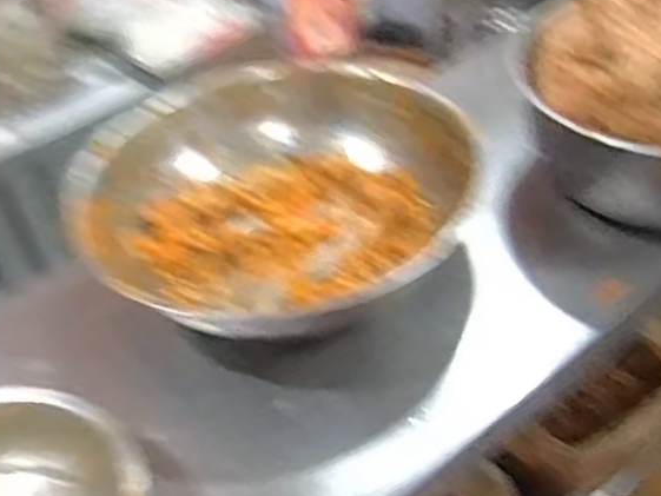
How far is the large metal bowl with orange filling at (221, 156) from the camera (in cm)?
53.5
